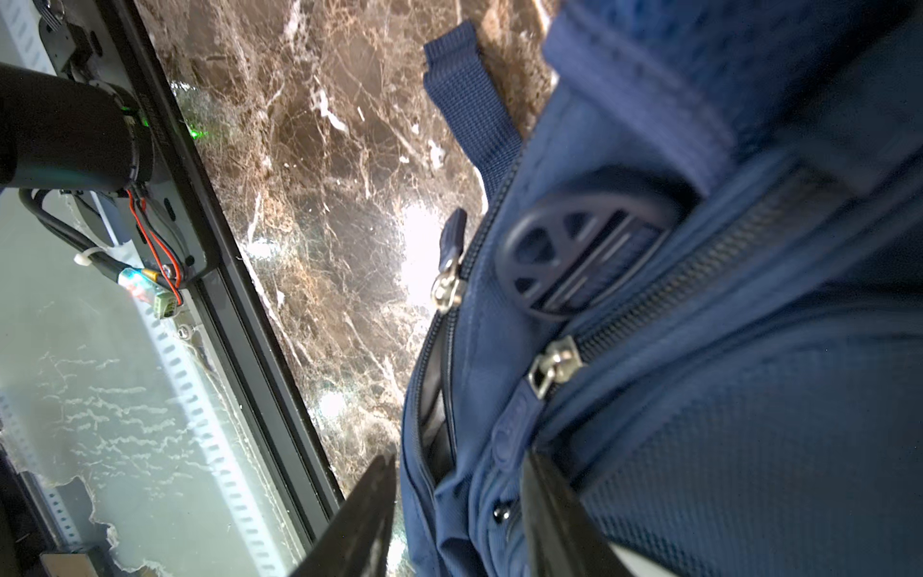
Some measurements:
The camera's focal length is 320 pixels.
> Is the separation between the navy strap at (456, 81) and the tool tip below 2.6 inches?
No.
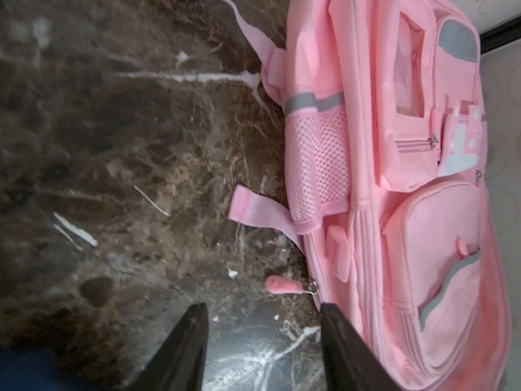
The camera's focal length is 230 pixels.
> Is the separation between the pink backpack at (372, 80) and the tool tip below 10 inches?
Yes.
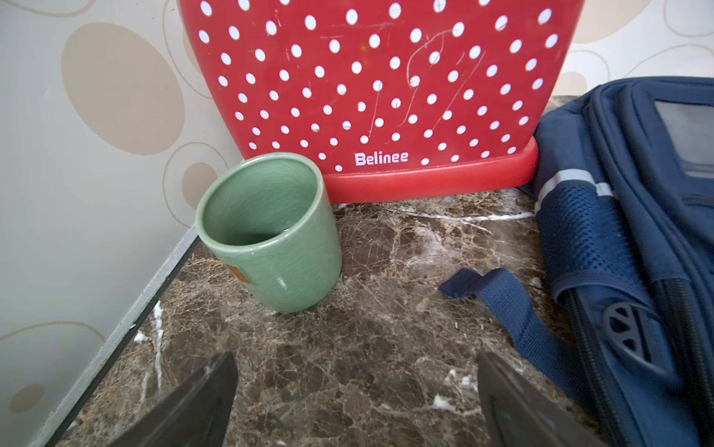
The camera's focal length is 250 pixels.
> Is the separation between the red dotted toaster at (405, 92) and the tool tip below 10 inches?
Yes.
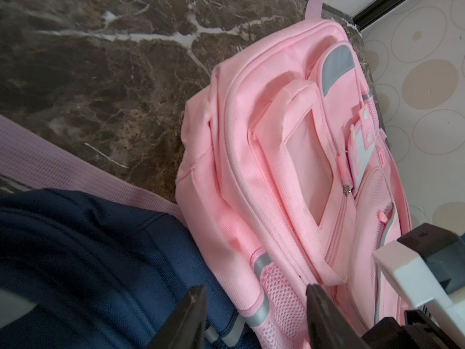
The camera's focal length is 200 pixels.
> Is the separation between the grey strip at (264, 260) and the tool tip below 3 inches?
Yes.
